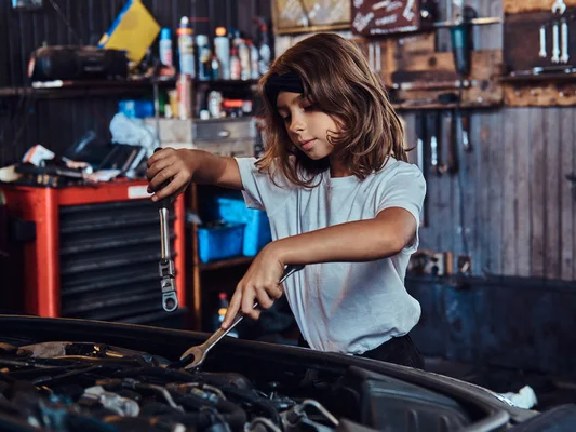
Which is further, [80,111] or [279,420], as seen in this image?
[80,111]

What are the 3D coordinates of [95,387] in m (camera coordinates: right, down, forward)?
(-0.30, 0.27, 1.36)

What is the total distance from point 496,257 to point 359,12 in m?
1.57

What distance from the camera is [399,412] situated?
126 centimetres

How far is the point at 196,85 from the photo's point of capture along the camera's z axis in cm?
481

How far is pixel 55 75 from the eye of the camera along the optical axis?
4.24 metres

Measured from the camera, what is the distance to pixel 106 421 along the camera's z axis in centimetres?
112

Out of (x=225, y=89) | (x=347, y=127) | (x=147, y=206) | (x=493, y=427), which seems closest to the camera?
(x=493, y=427)

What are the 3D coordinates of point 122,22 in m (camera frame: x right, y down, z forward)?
(-0.92, -1.07, 4.84)

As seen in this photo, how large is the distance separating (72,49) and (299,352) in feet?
10.3

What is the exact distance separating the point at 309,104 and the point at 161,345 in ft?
1.93

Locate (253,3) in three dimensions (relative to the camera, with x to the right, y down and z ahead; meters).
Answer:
(-0.22, -1.34, 5.52)

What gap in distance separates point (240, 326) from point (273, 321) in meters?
0.19

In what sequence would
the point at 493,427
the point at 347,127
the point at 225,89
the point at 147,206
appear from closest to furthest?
the point at 493,427 < the point at 347,127 < the point at 147,206 < the point at 225,89

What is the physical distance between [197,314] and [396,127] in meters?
2.80

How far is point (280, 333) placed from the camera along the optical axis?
195 inches

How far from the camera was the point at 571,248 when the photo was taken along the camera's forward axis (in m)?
4.54

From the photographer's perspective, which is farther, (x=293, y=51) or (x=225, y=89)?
(x=225, y=89)

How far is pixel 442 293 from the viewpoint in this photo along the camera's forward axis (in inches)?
194

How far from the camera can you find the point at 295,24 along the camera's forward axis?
5.26 meters

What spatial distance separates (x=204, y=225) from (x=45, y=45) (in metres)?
1.25

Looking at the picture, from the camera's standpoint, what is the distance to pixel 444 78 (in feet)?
15.7
